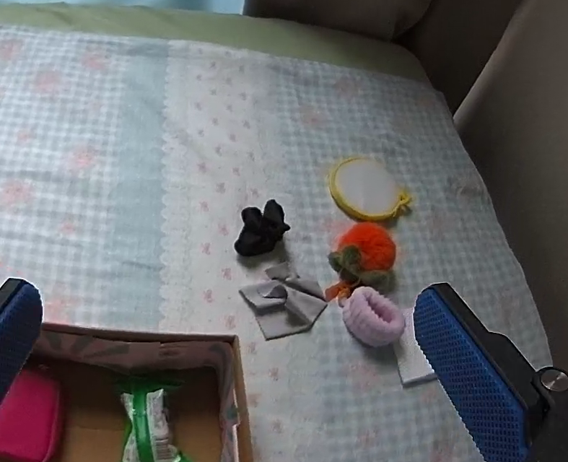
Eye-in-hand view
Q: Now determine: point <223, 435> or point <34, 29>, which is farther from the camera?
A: point <34, 29>
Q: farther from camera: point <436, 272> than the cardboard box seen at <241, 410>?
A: yes
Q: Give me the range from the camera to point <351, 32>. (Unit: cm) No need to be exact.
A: 88 centimeters
